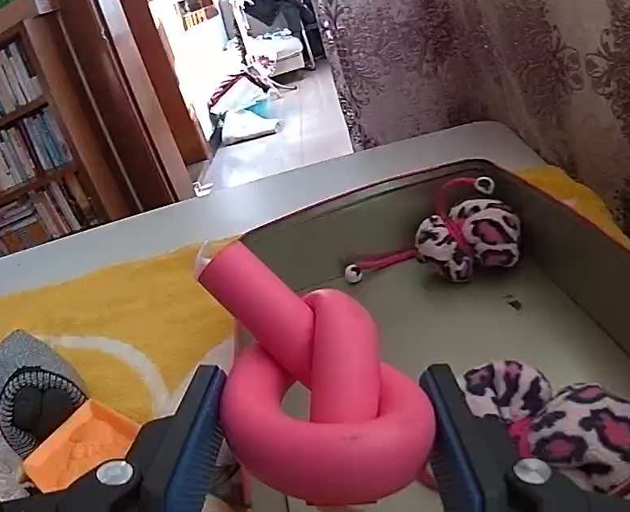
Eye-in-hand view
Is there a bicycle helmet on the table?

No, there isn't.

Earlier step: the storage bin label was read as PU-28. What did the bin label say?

PU-28

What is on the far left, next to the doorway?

It is a wooden bookshelf filled with books.

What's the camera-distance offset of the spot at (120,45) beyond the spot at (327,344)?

144.4 cm

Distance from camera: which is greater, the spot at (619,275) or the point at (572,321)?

the point at (572,321)

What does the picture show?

A gripper holds a pink knotted tube by an open container with leopard-print fabric items, on a table with a yellow cloth.

